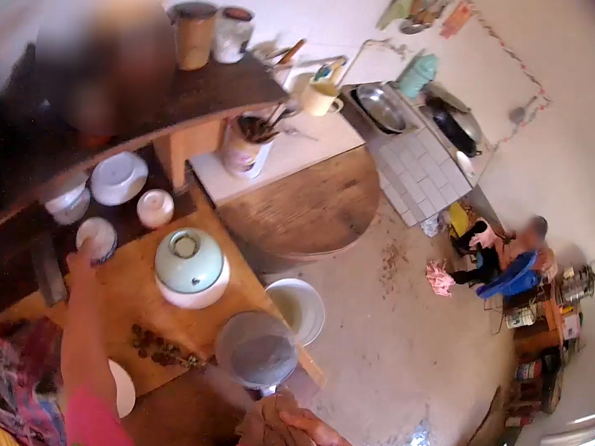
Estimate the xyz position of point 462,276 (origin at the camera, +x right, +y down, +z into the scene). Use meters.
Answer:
(1.374, 0.456, 1.770)

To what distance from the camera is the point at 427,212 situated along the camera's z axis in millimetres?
1620

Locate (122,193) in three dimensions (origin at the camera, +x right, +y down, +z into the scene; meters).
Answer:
(-0.472, -0.076, 0.567)

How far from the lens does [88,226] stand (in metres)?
0.46

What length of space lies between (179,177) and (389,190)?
151.8 cm

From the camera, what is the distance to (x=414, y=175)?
5.017 feet

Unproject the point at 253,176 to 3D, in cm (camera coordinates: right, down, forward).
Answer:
(-12.9, -13.8, 73.6)

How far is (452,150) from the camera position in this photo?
1.30 m

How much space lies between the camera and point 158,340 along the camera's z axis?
0.48 m

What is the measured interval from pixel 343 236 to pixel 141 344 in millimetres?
665

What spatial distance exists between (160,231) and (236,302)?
0.881 feet

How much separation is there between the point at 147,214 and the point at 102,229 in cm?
12.8

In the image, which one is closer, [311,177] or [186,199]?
[186,199]

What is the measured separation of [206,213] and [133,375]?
18.72 inches

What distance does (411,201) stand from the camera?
168.1 centimetres

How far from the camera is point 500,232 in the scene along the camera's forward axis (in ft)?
5.11

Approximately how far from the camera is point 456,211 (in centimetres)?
216.7

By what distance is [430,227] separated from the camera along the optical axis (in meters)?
1.85

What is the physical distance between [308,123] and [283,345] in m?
0.78
